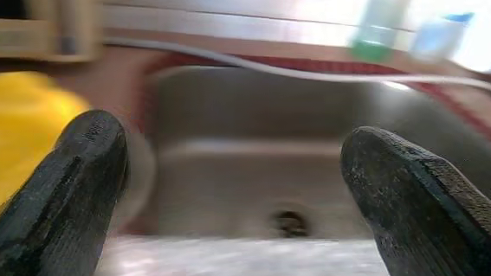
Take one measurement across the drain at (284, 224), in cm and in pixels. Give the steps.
Physical size ≈ 4.7 cm
Opposite edges: (273, 224), (306, 224)
Apparent size = 306 - 273 = 33 px
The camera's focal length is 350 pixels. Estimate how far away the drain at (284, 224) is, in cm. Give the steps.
Distance = focal length · physical size / apparent size = 350 · 4.7 / 33 = 49.8 cm
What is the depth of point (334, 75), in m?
0.501
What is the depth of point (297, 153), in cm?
56.6
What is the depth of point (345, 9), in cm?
55.5
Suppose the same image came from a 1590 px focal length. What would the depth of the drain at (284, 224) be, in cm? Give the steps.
Distance = focal length · physical size / apparent size = 1590 · 4.7 / 33 = 226.5 cm
